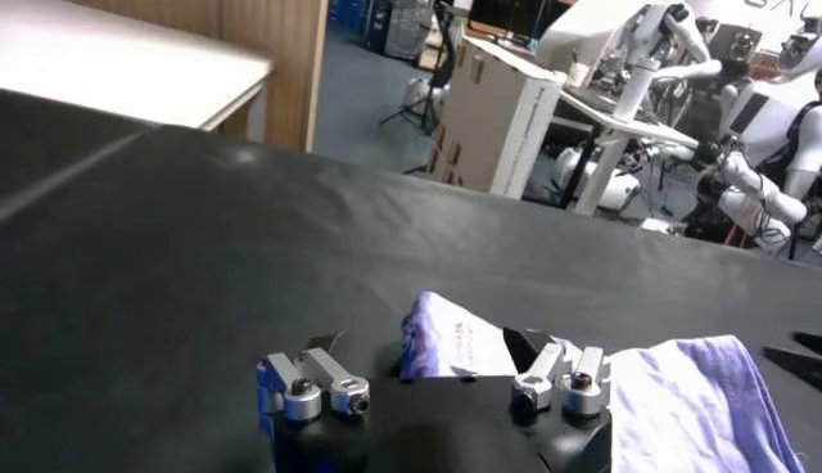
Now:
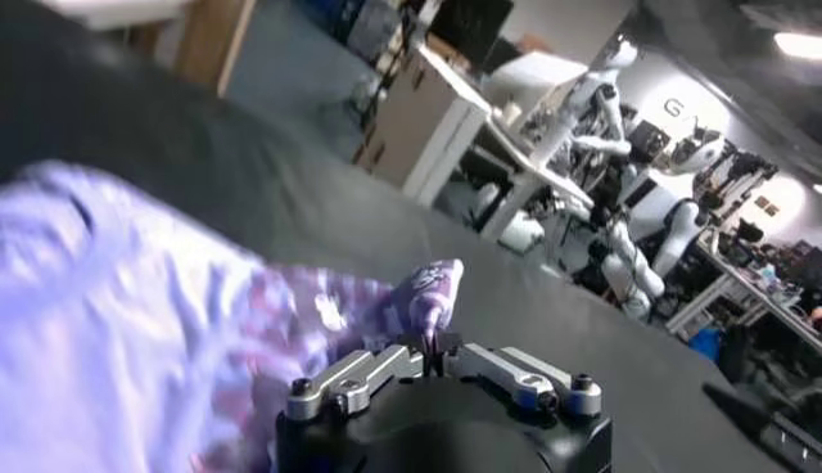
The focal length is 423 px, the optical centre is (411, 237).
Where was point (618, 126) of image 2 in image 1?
[699, 46]
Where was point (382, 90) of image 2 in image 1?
[434, 87]
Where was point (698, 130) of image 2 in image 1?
[806, 20]
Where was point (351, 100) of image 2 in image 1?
[406, 106]
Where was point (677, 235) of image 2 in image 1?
[809, 148]
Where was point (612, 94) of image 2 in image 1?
[683, 14]
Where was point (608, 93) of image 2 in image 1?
[678, 14]
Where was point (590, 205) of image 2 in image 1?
[692, 144]
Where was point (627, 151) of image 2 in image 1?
[717, 70]
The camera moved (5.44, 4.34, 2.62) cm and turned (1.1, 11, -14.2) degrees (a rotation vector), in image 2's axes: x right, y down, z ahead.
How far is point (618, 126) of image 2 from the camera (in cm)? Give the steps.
In image 1: (699, 46)
Lens distortion: small
Without the rotation = (699, 46) rotated by (-1.1, -11, 14.2) degrees = (623, 134)
Disparity in y = 134 - 126 = 8 px, too small to triangulate
Depth ≈ 265.3 cm
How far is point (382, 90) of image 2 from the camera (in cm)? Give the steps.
In image 1: (434, 87)
Lens distortion: small
Without the rotation = (434, 87) rotated by (-1.1, -11, 14.2) degrees = (388, 96)
Disparity in x = 388 - 382 = 6 px, too small to triangulate
Depth ≈ 367.4 cm
